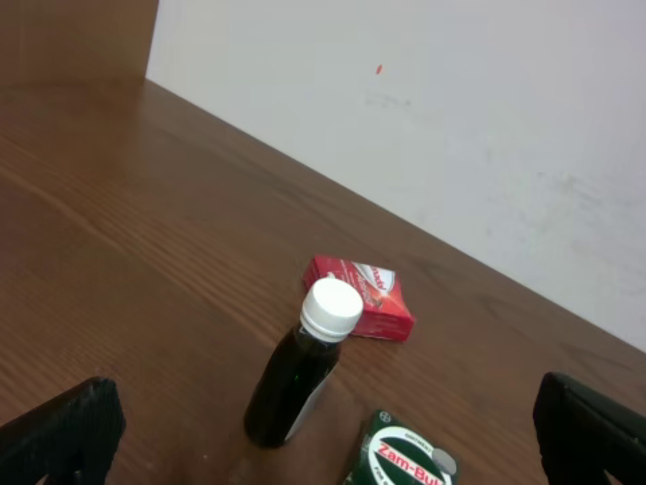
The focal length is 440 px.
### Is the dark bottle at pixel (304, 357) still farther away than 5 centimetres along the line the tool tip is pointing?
yes

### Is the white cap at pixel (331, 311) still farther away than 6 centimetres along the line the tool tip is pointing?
yes

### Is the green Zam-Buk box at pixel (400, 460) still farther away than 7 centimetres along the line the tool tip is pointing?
yes

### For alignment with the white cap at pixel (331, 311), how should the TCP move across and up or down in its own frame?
0.3 inches right, 2.1 inches down

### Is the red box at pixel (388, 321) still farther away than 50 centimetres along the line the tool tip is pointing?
no

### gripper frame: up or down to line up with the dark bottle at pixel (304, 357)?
down

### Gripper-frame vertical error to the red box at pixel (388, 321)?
6.0 inches down

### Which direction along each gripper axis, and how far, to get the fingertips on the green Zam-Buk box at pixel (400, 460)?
2.0 inches right, 6.3 inches down, 4.3 inches forward

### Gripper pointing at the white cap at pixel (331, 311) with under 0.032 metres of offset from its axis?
no

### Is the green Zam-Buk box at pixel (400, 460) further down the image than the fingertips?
yes

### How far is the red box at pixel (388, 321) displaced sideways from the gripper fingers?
2.4 inches right

